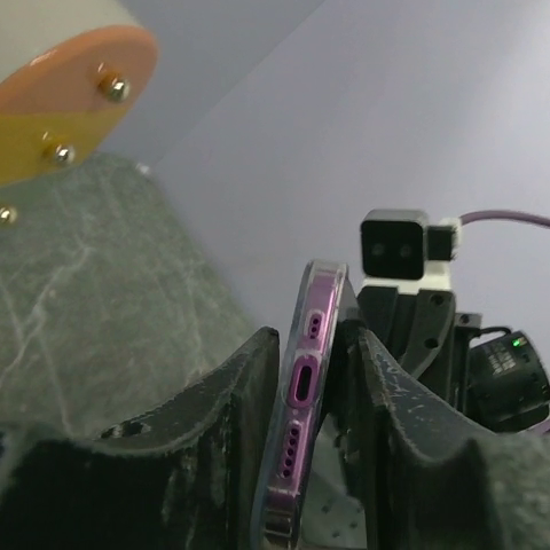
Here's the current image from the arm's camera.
fingertip-to-phone distance:
2.5 centimetres
